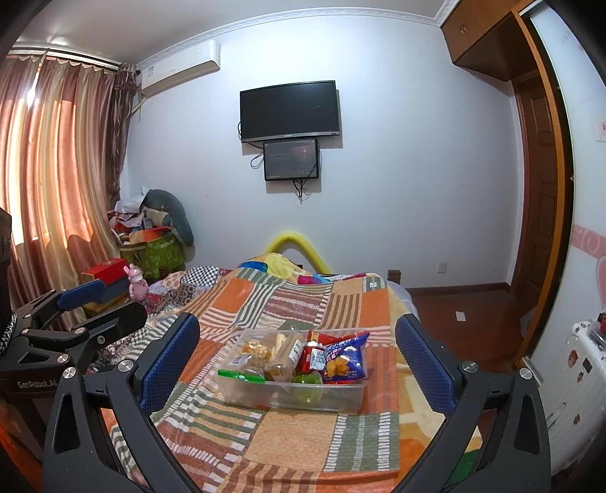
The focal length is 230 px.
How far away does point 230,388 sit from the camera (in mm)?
341

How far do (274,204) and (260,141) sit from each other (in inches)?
19.64

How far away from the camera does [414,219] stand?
5.235 ft

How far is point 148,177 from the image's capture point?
5.914ft

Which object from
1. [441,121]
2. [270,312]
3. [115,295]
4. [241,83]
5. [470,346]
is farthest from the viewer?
[241,83]

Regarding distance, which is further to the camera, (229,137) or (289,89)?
(229,137)

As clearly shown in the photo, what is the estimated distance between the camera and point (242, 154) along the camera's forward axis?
1647 mm

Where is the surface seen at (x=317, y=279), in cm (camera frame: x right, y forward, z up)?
(9.2, 102.9, -12.1)

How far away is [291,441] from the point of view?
26.4 centimetres

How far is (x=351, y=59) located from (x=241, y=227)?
1617 millimetres

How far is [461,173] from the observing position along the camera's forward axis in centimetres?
141.7

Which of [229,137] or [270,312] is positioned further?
[229,137]

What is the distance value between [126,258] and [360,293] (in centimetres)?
177.9

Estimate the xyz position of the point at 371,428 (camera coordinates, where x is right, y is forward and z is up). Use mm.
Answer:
(113, 265, -266)

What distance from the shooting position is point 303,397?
1.038 ft

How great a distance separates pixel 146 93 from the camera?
152.6cm

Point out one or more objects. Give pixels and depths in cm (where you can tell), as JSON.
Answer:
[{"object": "white suitcase", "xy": [580, 379]}, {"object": "patchwork bedspread", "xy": [295, 436], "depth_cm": 27.3}, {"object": "blue chip bag", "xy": [347, 357], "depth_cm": 31.8}, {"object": "green apple", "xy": [308, 381], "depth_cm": 32.7}, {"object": "smaller screen", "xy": [291, 159], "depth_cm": 154.3}, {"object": "clear plastic box", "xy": [261, 398]}]

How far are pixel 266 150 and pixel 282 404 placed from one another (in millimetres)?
1572
